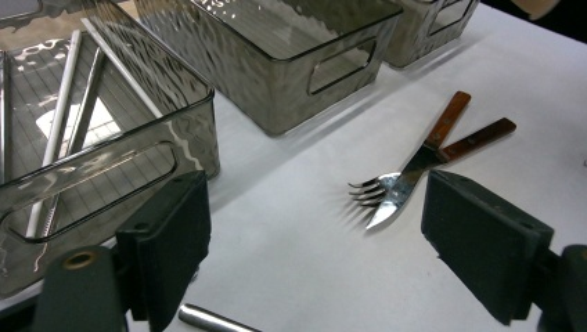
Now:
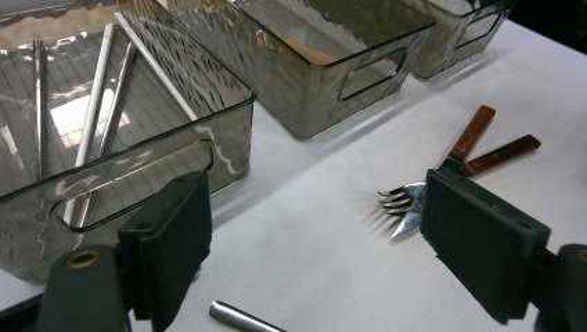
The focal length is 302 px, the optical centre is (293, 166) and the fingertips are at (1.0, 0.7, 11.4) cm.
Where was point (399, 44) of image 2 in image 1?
[366, 34]
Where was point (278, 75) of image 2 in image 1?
[245, 72]
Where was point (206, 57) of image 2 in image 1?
[165, 56]
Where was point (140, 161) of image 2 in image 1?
[104, 163]
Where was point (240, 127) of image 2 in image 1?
[203, 126]
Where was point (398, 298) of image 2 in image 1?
[372, 289]
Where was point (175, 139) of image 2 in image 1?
[136, 139]
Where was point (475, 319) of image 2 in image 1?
[451, 306]
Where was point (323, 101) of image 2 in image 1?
[291, 96]
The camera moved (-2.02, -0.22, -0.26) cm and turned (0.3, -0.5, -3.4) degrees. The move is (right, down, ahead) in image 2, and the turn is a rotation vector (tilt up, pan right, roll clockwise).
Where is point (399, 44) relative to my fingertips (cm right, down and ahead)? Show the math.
In image 1: (366, 34)
Lens distortion: small
With the camera's turn undone = (366, 34) rotated by (-0.3, 0.5, 3.4) degrees = (376, 40)
Shift in x = 376 - 399 = -23 px
Pixels from centre = 376 - 293 = 83 px
Depth = (focal length * move right - pixels from centre * move ahead) / shift = (302 * (-2.02) - 83 * (-0.26)) / (-23) = (-610.04 - (-21.58)) / (-23) = -588.46 / (-23) = 25.6 cm
Right of the camera = (x - centre x) * depth / focal length = (399 - 293) * 25.6 / 302 = 9.0 cm
Down from the camera = (y - centre y) * depth / focal length = (44 - 166) * 25.6 / 302 = -10.3 cm
Offset = (right, down, depth) - fingertips = (9.0, -10.3, 25.6) - (1.0, 0.7, 11.4) = (8.0, -11.0, 14.2) cm
Is that point where the fingertips would close? no
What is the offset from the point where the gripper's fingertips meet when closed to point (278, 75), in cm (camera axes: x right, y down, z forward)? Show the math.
In image 1: (245, 72)
Lens distortion: small
With the camera's turn undone = (245, 72) rotated by (-0.3, 0.5, 3.4) degrees = (253, 71)
Shift in x = 253 - 278 = -25 px
Pixels from centre = 253 - 293 = -40 px
Depth = (focal length * move right - pixels from centre * move ahead) / shift = (302 * (-2.02) - (-40) * (-0.26)) / (-25) = (-610.04 - 10.4) / (-25) = -620.44 / (-25) = 24.8 cm
Right of the camera = (x - centre x) * depth / focal length = (278 - 293) * 24.8 / 302 = -1.2 cm
Down from the camera = (y - centre y) * depth / focal length = (75 - 166) * 24.8 / 302 = -7.5 cm
Offset = (right, down, depth) - fingertips = (-1.2, -7.5, 24.8) - (1.0, 0.7, 11.4) = (-2.2, -8.2, 13.4) cm
Is that point where the fingertips would close? no
